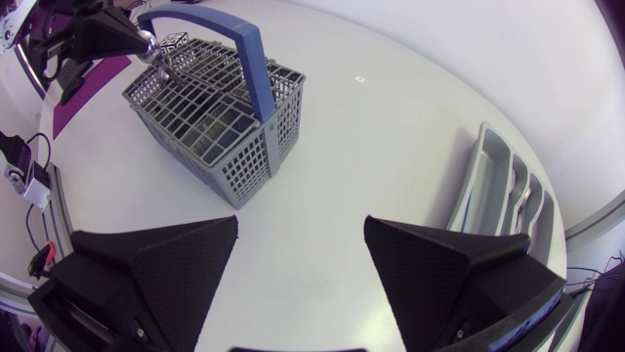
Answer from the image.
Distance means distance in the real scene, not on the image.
The direct distance between pixel 121,185 and pixel 301,178 works out to 30.5cm.
The direct distance between pixel 293,42 and pixel 367,173 works out to 37.3cm.
The direct distance between pixel 146,91 and pixel 277,82 works out to 17.5cm.
